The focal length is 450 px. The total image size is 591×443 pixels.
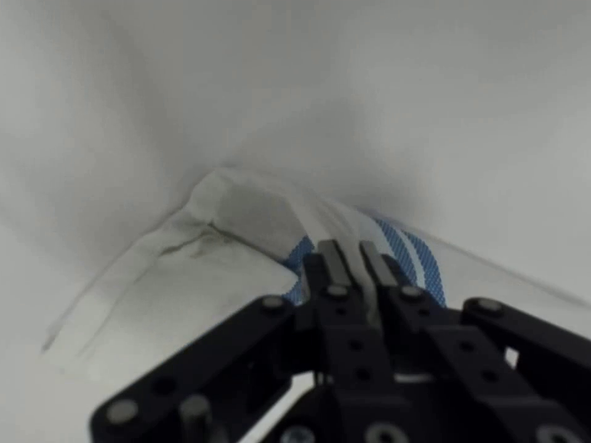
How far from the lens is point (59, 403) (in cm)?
29.8

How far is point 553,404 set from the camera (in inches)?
3.28

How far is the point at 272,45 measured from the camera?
0.569 feet

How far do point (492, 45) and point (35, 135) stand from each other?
189mm

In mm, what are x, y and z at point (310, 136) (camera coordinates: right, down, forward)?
(6, -37, 197)

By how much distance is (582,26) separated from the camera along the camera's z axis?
18.2cm

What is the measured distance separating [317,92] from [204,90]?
0.046 metres

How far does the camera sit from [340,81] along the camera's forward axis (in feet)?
0.605

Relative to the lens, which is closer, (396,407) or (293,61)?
(396,407)

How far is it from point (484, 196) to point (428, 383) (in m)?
0.147

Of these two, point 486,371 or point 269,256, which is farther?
point 269,256

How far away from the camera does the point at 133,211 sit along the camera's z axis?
21.1cm

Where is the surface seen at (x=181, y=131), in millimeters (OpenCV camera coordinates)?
(-49, -39, 190)

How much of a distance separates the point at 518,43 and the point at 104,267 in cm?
21.3

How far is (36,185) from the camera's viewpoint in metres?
0.197

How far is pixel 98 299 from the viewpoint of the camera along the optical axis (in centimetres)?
23.4

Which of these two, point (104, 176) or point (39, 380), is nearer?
point (104, 176)

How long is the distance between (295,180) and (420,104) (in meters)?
0.062

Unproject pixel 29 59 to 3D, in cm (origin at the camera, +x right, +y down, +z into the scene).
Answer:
(-10.2, -6.2, 16.7)

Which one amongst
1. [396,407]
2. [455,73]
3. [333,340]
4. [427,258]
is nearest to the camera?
[396,407]

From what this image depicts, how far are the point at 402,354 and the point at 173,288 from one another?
13.3 cm

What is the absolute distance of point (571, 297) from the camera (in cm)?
27.4

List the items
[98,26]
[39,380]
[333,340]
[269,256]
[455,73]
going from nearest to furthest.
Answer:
[333,340], [98,26], [455,73], [269,256], [39,380]
